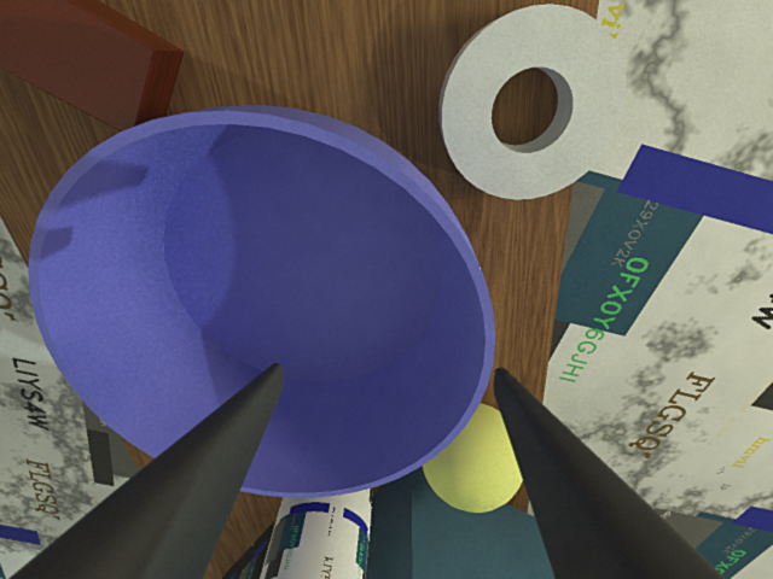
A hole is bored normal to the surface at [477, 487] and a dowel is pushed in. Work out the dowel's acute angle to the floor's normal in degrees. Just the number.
18
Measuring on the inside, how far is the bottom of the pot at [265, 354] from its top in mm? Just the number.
69
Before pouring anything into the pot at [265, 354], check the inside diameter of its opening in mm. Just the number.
172
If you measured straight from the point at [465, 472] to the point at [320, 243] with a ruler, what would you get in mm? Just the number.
142
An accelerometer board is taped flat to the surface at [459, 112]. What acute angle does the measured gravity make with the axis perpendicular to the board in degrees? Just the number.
0
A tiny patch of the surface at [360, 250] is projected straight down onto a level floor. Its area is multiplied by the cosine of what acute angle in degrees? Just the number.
0
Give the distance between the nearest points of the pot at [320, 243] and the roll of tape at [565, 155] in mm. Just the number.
13
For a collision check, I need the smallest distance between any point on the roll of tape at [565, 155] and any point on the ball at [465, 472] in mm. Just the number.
122
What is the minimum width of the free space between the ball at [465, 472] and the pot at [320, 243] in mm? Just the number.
24
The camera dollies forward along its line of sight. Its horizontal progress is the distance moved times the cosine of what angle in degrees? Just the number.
61
